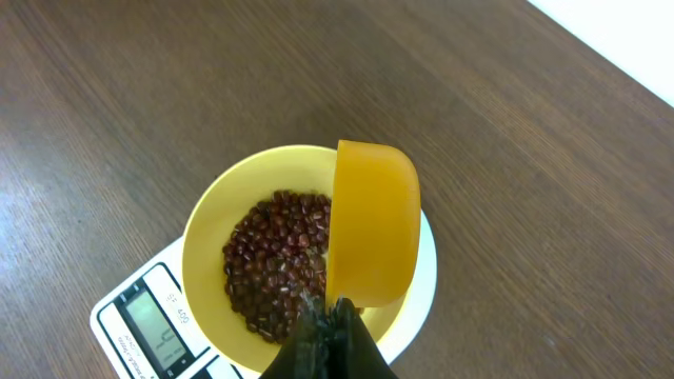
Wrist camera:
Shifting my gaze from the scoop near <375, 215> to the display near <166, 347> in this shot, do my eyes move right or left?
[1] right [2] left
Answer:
2
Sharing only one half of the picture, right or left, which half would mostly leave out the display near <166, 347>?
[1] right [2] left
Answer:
1
